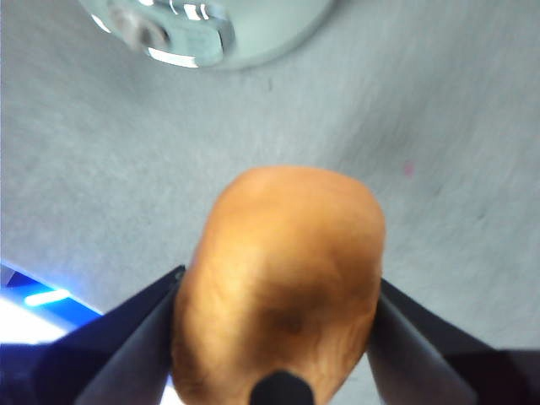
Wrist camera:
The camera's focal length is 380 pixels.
(1) What depth does the camera see the spot at (267, 337) at, in centimetres?
Solution: 8.4 cm.
(2) Between the spot at (40, 332) and the spot at (6, 304), what's the distance, in centimetres?
Solution: 3.9 cm.
(3) Let me know the depth of the spot at (6, 304). Answer in centimetres.
Solution: 33.5 cm.
